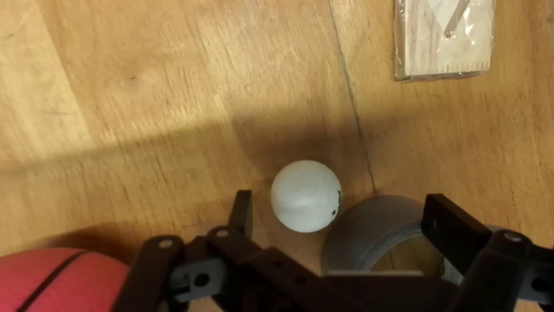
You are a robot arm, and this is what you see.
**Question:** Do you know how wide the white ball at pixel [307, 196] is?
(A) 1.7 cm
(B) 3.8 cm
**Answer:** B

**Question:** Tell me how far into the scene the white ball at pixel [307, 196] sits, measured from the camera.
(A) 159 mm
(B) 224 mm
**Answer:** A

